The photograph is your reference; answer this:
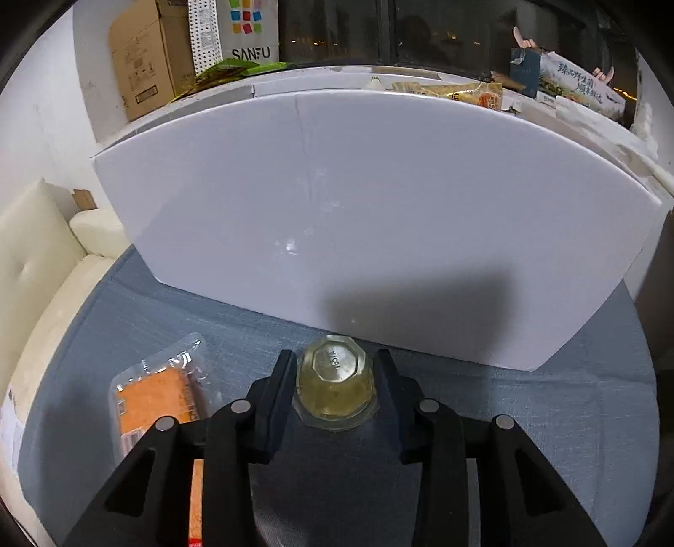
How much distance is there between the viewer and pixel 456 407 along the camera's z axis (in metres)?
0.108

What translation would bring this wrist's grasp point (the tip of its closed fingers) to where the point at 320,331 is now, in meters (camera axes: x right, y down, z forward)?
(-0.007, -0.014, 0.013)

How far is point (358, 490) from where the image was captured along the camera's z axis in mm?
88

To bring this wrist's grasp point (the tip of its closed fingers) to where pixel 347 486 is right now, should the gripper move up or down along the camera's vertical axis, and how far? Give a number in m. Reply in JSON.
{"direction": "down", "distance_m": 0.050}

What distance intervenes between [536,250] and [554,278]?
0.016m

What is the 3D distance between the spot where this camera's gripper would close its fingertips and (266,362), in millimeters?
36

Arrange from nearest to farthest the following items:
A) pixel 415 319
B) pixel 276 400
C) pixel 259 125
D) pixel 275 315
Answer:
1. pixel 259 125
2. pixel 276 400
3. pixel 415 319
4. pixel 275 315

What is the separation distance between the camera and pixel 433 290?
0.300 feet

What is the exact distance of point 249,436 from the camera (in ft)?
0.221

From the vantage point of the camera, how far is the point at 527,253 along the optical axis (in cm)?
6.4

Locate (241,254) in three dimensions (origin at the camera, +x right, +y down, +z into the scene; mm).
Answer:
(-41, -16, 111)

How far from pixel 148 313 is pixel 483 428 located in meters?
0.213

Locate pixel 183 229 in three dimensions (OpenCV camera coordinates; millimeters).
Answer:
(-74, -30, 112)

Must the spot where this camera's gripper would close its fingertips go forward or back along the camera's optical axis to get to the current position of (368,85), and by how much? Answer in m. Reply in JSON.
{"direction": "forward", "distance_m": 0.056}

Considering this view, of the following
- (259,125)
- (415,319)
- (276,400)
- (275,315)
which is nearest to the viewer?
(259,125)

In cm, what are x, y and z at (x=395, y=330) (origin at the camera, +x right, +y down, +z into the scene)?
(3.0, 1.9, 11.9)

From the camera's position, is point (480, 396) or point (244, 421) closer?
point (244, 421)

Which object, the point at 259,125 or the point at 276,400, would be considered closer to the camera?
the point at 259,125

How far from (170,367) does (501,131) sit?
0.171m

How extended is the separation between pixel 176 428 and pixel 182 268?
109 millimetres

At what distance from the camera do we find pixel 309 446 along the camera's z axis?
0.103m

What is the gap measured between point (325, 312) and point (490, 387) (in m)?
0.097

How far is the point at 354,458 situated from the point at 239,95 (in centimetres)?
31.7

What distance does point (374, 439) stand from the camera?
0.104m

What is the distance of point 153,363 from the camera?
5.21 inches

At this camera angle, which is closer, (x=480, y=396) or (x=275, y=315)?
(x=480, y=396)

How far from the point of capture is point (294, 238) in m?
0.094
